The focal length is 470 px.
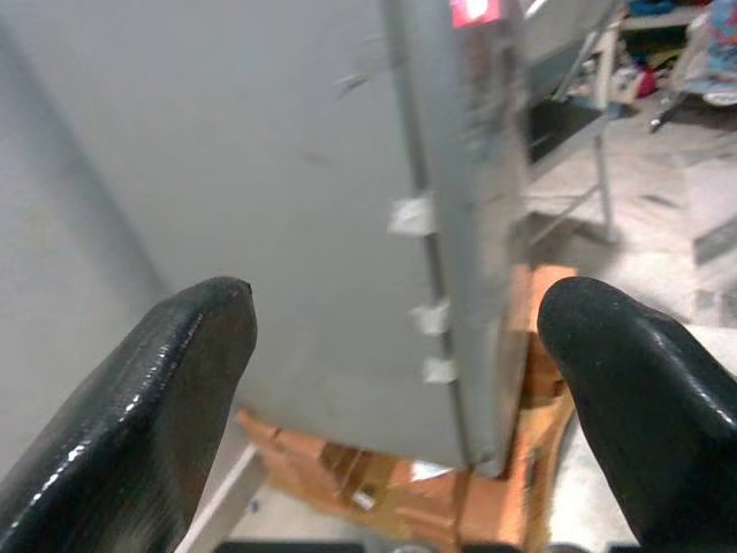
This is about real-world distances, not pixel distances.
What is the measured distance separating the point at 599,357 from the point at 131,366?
7.5 cm

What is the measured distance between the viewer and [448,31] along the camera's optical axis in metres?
0.301

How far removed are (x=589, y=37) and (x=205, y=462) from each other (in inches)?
48.63

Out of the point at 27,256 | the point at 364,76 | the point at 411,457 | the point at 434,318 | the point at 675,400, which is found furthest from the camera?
the point at 411,457

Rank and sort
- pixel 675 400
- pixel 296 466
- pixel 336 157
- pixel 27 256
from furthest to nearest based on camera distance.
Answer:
pixel 296 466
pixel 27 256
pixel 336 157
pixel 675 400

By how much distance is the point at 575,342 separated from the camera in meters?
0.091

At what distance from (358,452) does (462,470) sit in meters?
0.233

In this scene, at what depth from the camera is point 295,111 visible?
0.365 m

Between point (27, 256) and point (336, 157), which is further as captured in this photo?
point (27, 256)

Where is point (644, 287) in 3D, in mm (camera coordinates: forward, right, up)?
(1144, 674, -31)

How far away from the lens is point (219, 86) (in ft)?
1.256

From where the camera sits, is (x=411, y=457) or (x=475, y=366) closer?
(x=475, y=366)

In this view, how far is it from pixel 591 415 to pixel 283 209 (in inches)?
15.33

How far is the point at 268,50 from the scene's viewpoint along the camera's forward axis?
0.340m

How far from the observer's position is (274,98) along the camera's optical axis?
1.201 ft

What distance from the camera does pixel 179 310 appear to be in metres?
0.074

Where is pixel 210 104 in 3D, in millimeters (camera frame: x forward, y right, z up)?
(398, -137, 146)

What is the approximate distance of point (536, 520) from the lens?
29.55 inches

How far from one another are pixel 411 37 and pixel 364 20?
0.105 feet

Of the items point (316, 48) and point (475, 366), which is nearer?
point (316, 48)

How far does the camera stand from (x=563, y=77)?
1117 mm

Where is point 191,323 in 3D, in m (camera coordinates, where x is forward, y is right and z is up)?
(0.072, -0.028, -0.007)

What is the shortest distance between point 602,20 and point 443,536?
108.1cm
